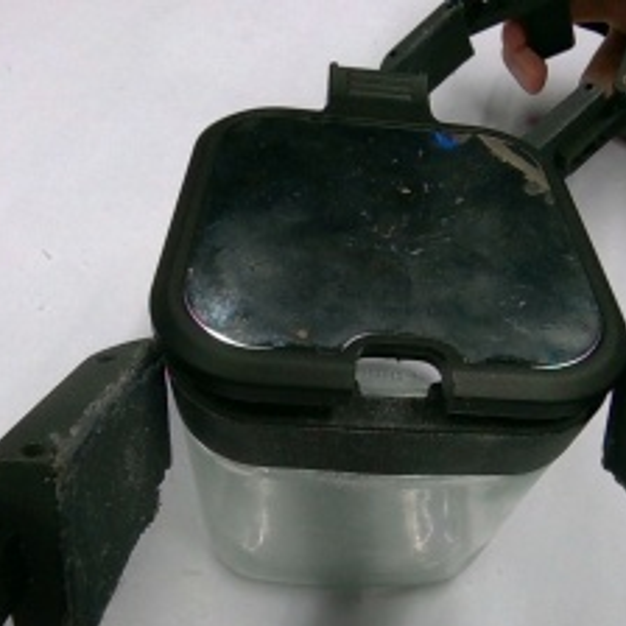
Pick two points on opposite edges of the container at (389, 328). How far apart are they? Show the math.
True span: about 6.2 cm
Opposite edges: (171, 382), (599, 272)
Apparent span = sqrt((599 - 171)^2 + (382 - 272)^2) = 442 px
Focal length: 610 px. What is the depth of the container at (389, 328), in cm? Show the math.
Depth = focal length * true span / apparent span = 610 * 6.2 / 442 = 8.6 cm
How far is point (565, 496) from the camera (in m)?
0.17
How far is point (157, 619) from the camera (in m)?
0.14
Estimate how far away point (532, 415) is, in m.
0.09
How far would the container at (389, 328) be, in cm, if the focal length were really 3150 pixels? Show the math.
Depth = focal length * true span / apparent span = 3150 * 6.2 / 442 = 44.2 cm
